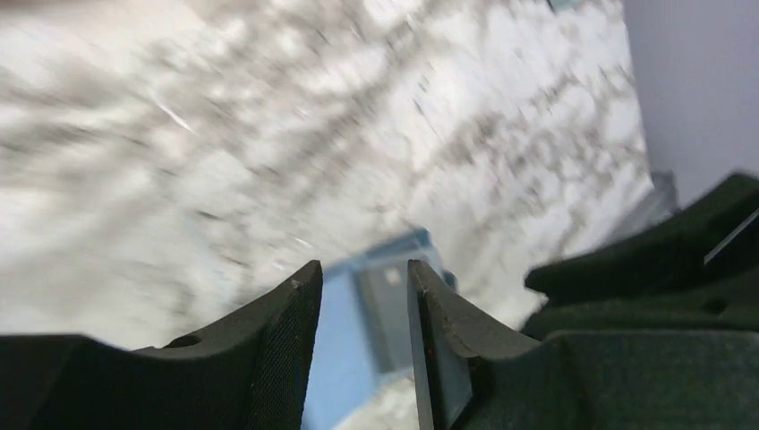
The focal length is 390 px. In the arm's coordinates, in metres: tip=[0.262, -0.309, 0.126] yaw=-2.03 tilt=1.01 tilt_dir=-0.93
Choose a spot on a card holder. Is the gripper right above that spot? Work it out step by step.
Card holder: pixel (345, 331)
Where the gripper would land: (263, 246)
Error right in the image ≈ 0.049 m
Error up in the image ≈ -0.059 m
Image right, in the arm's axes = (cos(yaw), sin(yaw)) = (cos(-2.03), sin(-2.03)) = (-0.443, -0.896)
Image up, in the arm's axes = (-sin(yaw), cos(yaw)) = (0.896, -0.443)
Move = error right * image right + error up * image up = 0.049 * (-0.443, -0.896) + (-0.059) * (0.896, -0.443) = (-0.075, -0.018) m
New position = tip + move = (0.262, -0.309) + (-0.075, -0.018) = (0.187, -0.327) m
Length of the move = sqrt((-0.075)^2 + (-0.018)^2) = 0.077 m
Lined up (within 0.02 m)? 0.077 >= 0.02, so no
